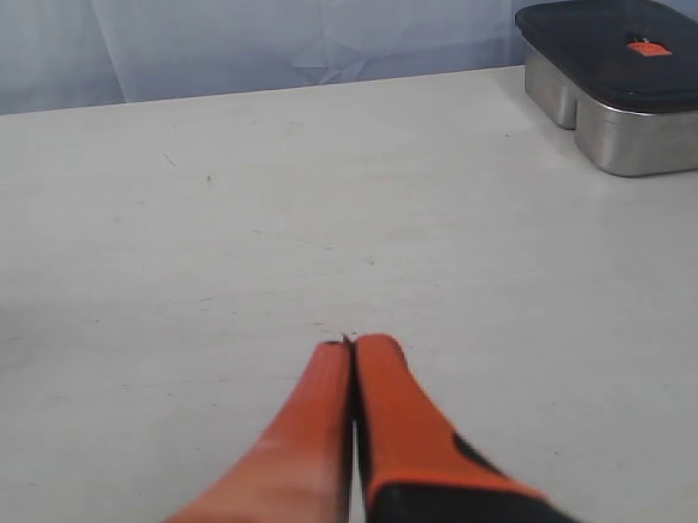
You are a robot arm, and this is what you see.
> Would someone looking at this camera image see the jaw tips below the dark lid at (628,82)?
yes
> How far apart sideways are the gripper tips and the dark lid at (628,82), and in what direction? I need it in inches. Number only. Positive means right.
8.3
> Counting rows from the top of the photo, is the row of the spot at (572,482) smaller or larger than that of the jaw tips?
larger
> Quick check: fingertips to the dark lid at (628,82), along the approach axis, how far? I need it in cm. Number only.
35.5
